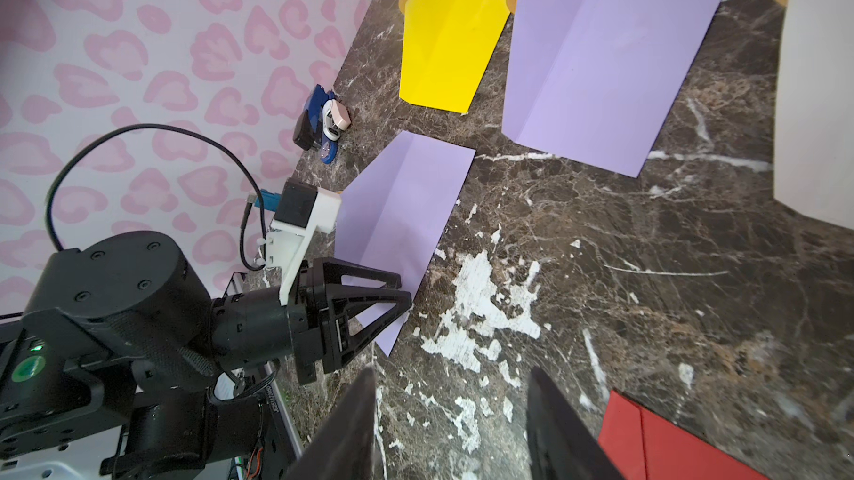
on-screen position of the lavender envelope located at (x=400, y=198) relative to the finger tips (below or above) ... Above.
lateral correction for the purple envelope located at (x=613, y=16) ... Right.
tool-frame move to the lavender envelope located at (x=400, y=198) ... 6 centimetres to the left, 8 centimetres down, 29 centimetres forward.
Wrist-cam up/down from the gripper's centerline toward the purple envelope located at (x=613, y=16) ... Up.
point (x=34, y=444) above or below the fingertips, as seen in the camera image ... Below.
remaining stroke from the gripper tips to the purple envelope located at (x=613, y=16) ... 25 centimetres.
